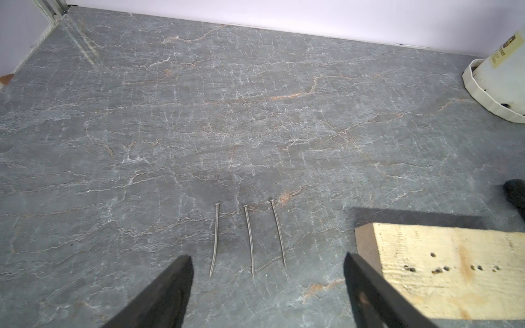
Compared with the jaws, is the pale tan board seen at (x=482, y=293) on the left or the right?
Answer:
Right
What side-to-side motion aligns the claw with the thin steel nail seen at (x=270, y=199), in mm?
Answer:
Right: 8 millimetres
How far forward of the tool tip is the thin steel nail seen at (x=270, y=199), along the tool axis, in mm?
Answer:
132 millimetres
Give the depth of the pale tan board seen at (x=482, y=293) relative to the camera. In mm, please.
Answer:
184 millimetres
